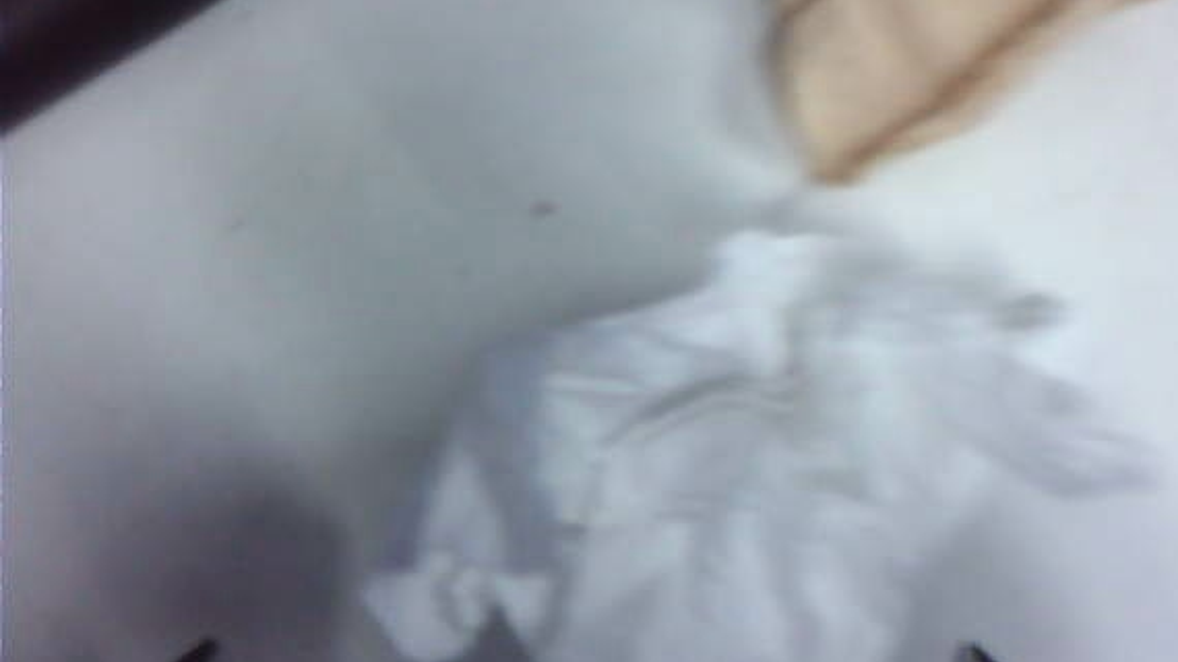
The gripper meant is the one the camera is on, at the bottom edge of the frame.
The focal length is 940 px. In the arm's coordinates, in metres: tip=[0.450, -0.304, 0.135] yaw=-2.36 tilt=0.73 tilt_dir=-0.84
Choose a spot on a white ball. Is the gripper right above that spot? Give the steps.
White ball: at (765, 485)
Where the gripper would land: (597, 610)
Gap right in the image ≈ 0.023 m
Gap up in the image ≈ 0.018 m
Image right, in the arm's axes = (cos(yaw), sin(yaw)) = (cos(-2.36), sin(-2.36)) = (-0.710, -0.704)
Image up, in the arm's axes = (-sin(yaw), cos(yaw)) = (0.704, -0.710)
Move = gap right × image right + gap up × image up = 0.023 × (-0.710, -0.704) + 0.018 × (0.704, -0.710) = (-0.004, -0.029) m
New position = tip + move = (0.450, -0.304) + (-0.004, -0.029) = (0.446, -0.333) m
Length of the move = √((-0.004)² + (-0.029)²) = 0.029 m
Lined up (within 0.02 m)? 0.029 ≥ 0.02, so no
